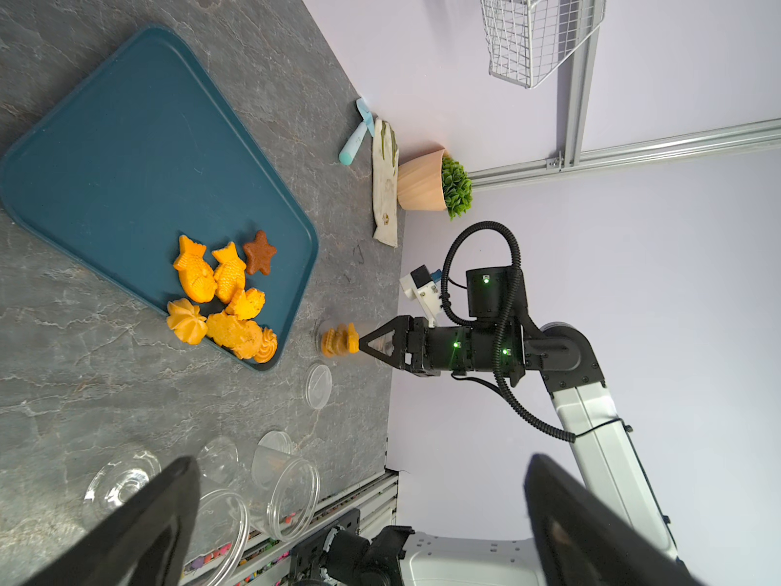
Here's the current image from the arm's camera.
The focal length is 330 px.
Q1. How far are you from the blue tray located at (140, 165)? Measure from the fingertips.
1. 192 cm
2. 104 cm
3. 57 cm
4. 31 cm
A1. 4.

